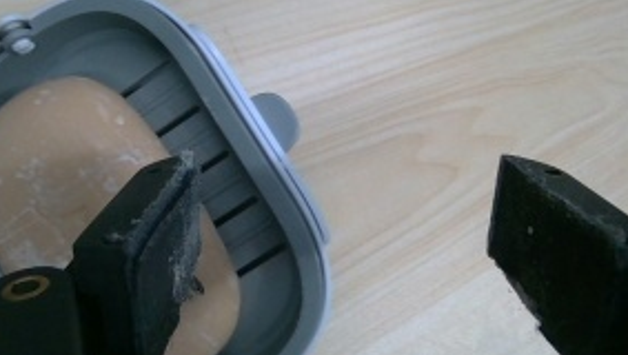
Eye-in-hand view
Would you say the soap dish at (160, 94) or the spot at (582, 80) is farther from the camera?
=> spot at (582, 80)
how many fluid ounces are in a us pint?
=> 16 us fluid ounces
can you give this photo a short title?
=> gripper reaching over a soap dish
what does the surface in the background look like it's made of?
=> it looks like pale wood or a wood-effect laminate.
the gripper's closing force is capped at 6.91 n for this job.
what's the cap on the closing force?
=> the closing force is capped at 6.91 n.
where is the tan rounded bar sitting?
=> it's in the grey slotted dish.
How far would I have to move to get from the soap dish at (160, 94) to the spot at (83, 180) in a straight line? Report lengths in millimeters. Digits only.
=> 37
